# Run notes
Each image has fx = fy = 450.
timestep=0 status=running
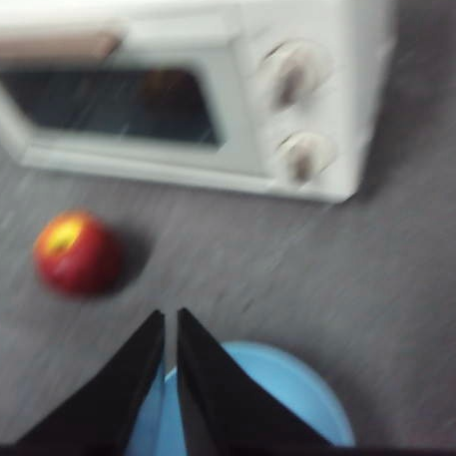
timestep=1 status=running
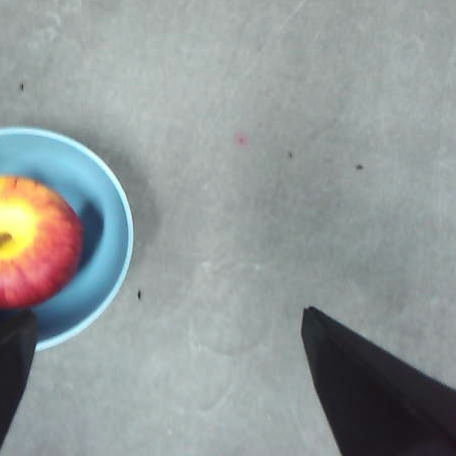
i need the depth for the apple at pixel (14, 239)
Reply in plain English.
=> The apple at pixel (14, 239) lies at roughly 23 centimeters from the camera.
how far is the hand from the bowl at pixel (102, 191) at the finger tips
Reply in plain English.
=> Distance from the claw tips to the bowl at pixel (102, 191) is estimated at 16 centimeters.
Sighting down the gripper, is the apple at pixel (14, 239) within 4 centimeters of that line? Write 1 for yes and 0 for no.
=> 0
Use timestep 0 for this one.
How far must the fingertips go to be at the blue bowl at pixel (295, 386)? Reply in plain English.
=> The distance separating the blue bowl at pixel (295, 386) from the fingertips is 19 centimeters.
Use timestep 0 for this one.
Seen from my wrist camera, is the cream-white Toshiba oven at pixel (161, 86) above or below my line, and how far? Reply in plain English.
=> Aligning the fingers with the cream-white Toshiba oven at pixel (161, 86), as seen in the wrist camera, takes a vertical move of 4 centimeters up.
